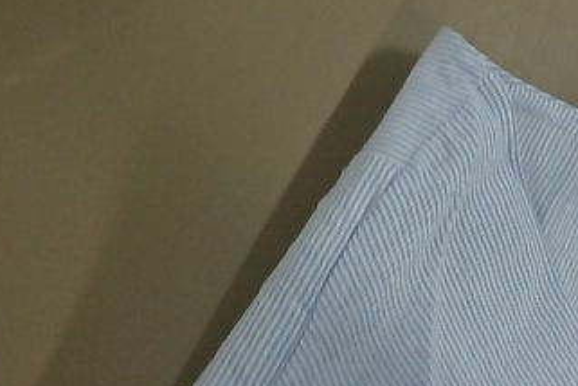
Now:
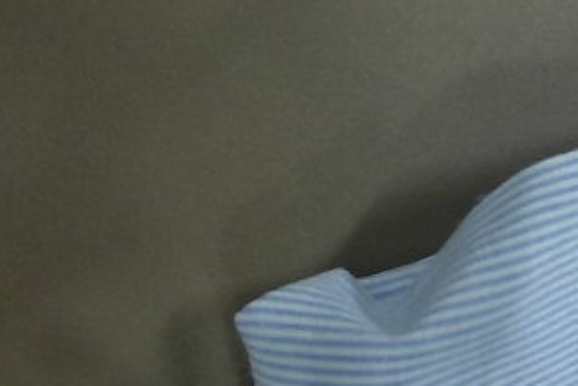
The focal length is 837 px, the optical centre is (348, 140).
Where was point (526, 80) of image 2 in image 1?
out of view
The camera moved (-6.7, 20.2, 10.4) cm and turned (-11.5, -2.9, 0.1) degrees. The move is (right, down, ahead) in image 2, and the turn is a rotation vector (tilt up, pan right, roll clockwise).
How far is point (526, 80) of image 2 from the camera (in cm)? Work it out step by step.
In image 1: out of view, so can't triangulate
Estimated depth ≈ 19.8 cm
